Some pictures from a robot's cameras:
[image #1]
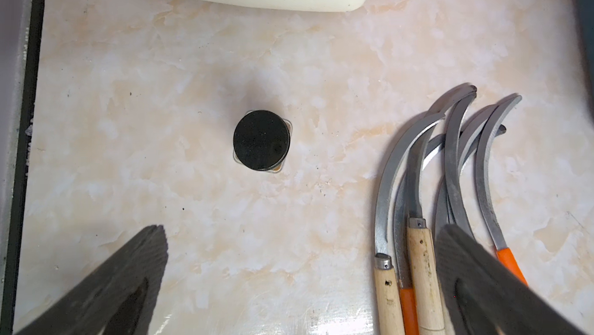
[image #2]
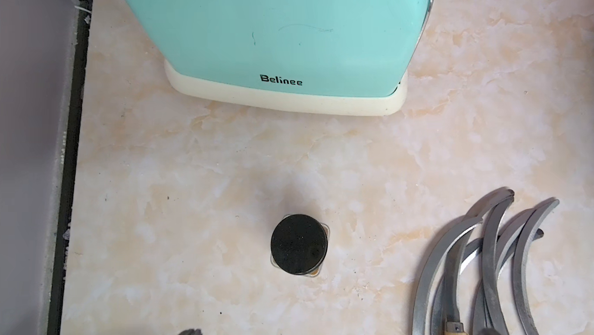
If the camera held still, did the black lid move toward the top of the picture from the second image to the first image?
yes
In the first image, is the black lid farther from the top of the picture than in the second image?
no
